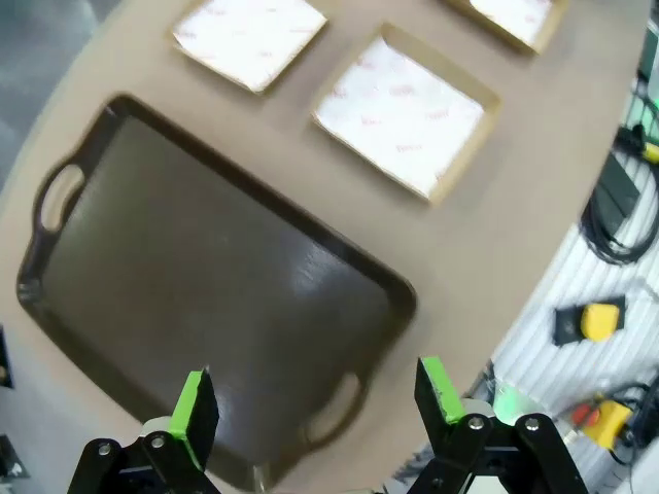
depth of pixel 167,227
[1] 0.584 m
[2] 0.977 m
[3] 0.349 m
[3] 0.349 m
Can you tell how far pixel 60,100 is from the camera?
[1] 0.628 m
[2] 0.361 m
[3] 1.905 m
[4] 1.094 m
[2] 0.361 m
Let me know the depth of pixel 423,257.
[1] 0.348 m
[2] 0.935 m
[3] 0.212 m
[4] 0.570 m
[1] 0.348 m
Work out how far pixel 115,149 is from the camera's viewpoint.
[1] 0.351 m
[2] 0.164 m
[1] 0.351 m
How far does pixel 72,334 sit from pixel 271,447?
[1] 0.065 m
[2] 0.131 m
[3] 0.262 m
[3] 0.262 m
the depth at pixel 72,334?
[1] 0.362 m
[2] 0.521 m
[1] 0.362 m
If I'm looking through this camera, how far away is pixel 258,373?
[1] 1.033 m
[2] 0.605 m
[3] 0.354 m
[3] 0.354 m
